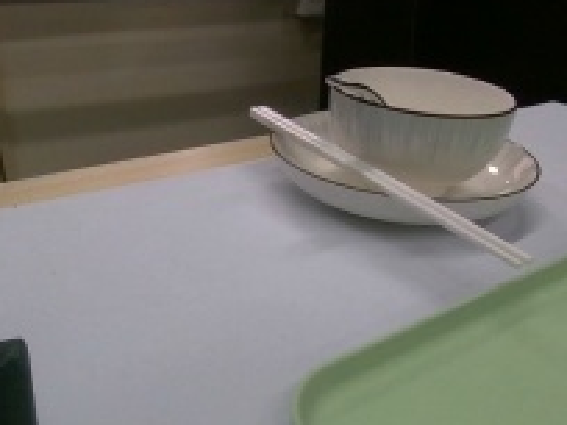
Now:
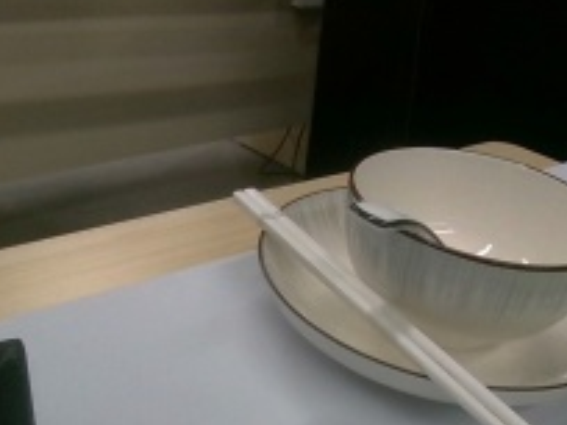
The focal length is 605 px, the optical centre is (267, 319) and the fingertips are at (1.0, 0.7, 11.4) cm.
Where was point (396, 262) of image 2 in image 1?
[361, 125]
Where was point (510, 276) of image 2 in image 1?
[435, 123]
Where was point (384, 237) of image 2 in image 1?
[353, 108]
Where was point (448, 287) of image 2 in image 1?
[396, 137]
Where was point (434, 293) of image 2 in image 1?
[388, 142]
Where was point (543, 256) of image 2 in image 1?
[458, 111]
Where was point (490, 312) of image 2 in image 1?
[426, 152]
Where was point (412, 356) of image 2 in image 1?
[376, 184]
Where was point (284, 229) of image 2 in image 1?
[287, 125]
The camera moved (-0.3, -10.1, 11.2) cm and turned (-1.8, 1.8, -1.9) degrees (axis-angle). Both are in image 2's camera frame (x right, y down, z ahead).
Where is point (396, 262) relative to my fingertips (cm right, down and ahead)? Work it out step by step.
Match in image 1: (361, 125)
Lens distortion: small
With the camera's turn undone = (361, 125) rotated by (1.8, -1.8, 1.9) degrees = (349, 108)
Shift in y = 108 - 262 = -154 px
Pixels from centre = 108 - 319 = -211 px
Depth = (focal length · move down - pixels from centre · move ahead) / shift = (605 · (-10.1) - (-211) · 11.2) / (-154) = (-6110.5 - (-2363.2)) / (-154) = -3747.3 / (-154) = 24.3 cm
Right of the camera = (x - centre x) · depth / focal length = (396 - 267) · 24.3 / 605 = 5.2 cm
Down from the camera = (y - centre y) · depth / focal length = (262 - 319) · 24.3 / 605 = -2.3 cm
Offset = (right, down, depth) - fingertips = (5.2, -2.3, 24.3) - (1.0, 0.7, 11.4) = (4.2, -3.0, 12.9) cm
Between the fingers? no
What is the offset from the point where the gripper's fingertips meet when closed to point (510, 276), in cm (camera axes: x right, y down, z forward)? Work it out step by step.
Match in image 1: (435, 123)
Lens distortion: small
With the camera's turn undone = (435, 123) rotated by (1.8, -1.8, 1.9) degrees = (423, 109)
Shift in y = 109 - 276 = -167 px
Pixels from centre = 109 - 319 = -210 px
Depth = (focal length · move down - pixels from centre · move ahead) / shift = (605 · (-10.1) - (-210) · 11.2) / (-167) = (-6110.5 - (-2352)) / (-167) = -3758.5 / (-167) = 22.5 cm
Right of the camera = (x - centre x) · depth / focal length = (510 - 267) · 22.5 / 605 = 9.0 cm
Down from the camera = (y - centre y) · depth / focal length = (276 - 319) · 22.5 / 605 = -1.6 cm
Offset = (right, down, depth) - fingertips = (9.0, -1.6, 22.5) - (1.0, 0.7, 11.4) = (8.0, -2.3, 11.1) cm
Between the fingers? no
